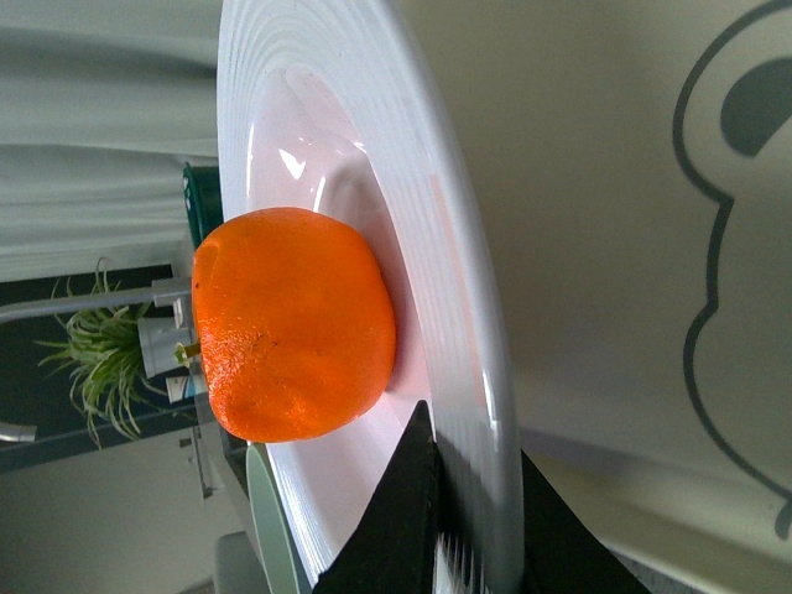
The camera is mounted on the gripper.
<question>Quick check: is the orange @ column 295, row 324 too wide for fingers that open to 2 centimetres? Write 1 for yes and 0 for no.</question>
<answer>1</answer>
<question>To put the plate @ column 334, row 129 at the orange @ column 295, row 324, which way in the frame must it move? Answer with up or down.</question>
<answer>down</answer>
